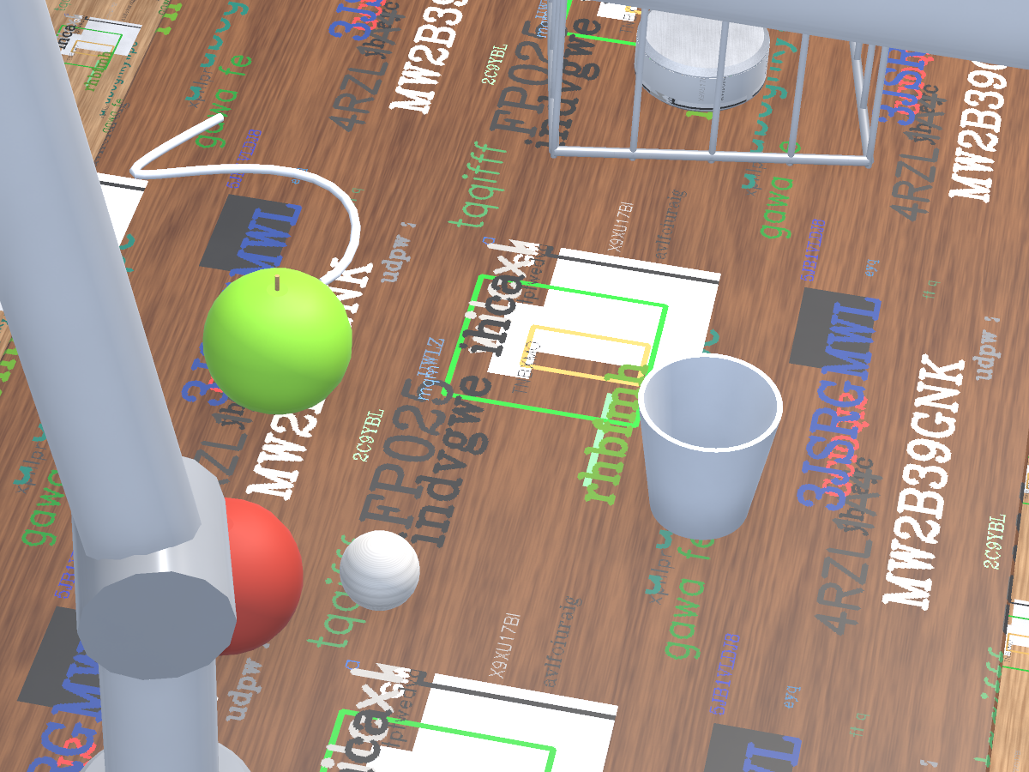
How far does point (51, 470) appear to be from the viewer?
6.073 ft

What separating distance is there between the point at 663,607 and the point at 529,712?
0.106 m

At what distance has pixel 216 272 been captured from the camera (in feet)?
6.495

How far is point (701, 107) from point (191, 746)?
687 millimetres

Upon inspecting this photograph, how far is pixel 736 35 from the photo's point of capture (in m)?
2.115

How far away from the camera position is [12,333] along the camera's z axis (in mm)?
1404

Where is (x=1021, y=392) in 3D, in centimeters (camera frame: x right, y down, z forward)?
(29.5, 0.4, 193.2)

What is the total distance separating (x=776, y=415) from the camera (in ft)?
5.884

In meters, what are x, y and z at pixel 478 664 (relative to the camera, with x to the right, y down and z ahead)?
(-0.019, 0.147, 1.758)

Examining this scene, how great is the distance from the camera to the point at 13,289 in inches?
54.11

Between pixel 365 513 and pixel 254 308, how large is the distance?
130mm

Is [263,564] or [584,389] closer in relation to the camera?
[263,564]

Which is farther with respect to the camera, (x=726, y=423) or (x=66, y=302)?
(x=726, y=423)

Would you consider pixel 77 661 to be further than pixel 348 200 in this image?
No

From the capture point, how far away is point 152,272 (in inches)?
77.85

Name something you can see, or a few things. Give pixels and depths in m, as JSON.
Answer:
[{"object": "ball", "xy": [379, 570], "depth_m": 1.754}]

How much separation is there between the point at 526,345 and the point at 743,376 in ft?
0.552

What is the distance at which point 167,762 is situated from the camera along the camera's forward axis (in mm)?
1579
